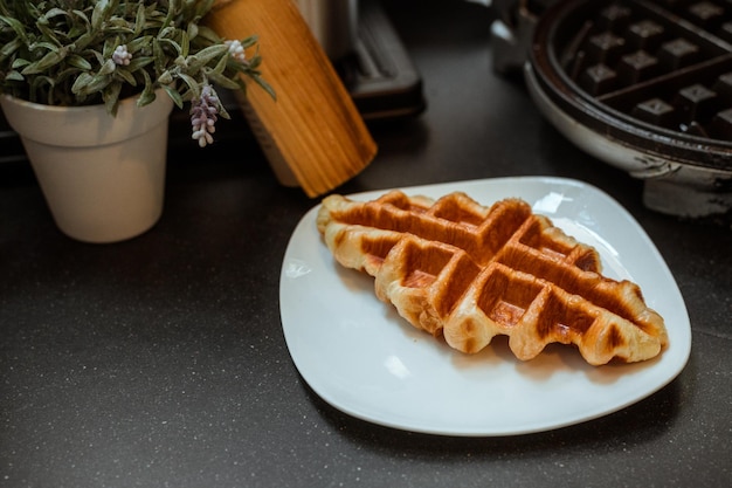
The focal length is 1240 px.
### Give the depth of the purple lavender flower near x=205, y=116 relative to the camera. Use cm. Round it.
64 cm

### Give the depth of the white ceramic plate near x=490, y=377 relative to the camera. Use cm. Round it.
64 cm

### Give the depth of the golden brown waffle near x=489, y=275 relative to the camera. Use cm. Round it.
66 cm

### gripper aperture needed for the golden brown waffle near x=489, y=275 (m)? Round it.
0.08 m

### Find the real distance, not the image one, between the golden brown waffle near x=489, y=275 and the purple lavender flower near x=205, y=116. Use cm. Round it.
17 cm

